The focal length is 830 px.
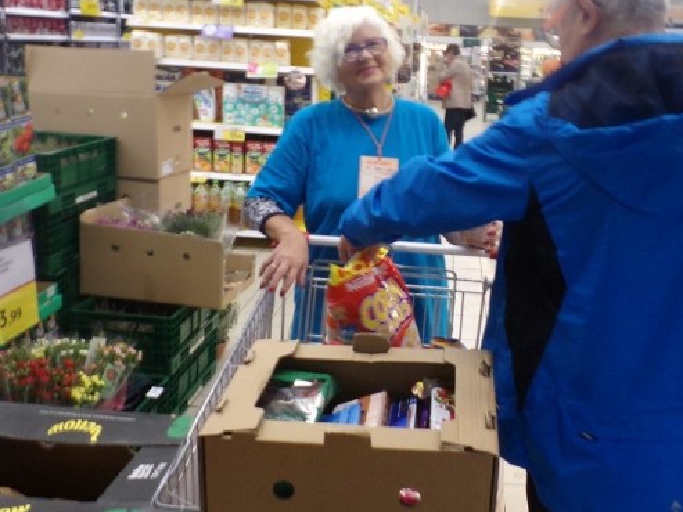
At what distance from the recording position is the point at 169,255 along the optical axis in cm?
329

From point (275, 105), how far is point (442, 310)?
16.2ft

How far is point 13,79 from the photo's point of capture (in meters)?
2.60

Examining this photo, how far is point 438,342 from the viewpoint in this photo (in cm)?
192

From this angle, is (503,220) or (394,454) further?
(503,220)

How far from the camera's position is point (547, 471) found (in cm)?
143

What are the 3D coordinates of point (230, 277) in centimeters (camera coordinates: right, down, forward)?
(-50, 10, 393)

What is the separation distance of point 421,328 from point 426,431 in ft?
4.16

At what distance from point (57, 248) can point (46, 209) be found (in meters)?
0.16

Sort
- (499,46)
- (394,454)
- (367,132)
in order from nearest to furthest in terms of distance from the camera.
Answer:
(394,454)
(367,132)
(499,46)

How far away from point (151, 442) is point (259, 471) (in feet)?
1.79

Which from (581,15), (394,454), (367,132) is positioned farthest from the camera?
(367,132)

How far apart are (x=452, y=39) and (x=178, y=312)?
955 inches

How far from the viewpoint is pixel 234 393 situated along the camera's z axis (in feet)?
4.23

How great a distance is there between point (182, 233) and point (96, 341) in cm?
86

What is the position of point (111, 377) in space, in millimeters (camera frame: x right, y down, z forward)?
(-636, 335, 2436)

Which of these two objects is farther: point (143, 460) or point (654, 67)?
point (143, 460)

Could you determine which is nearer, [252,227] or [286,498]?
[286,498]

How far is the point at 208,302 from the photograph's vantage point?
130 inches

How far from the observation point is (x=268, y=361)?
1.43 meters

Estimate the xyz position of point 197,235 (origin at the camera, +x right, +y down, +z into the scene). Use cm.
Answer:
(-55, -8, 327)

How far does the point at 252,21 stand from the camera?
7.01 metres

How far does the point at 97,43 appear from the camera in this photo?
11.2m
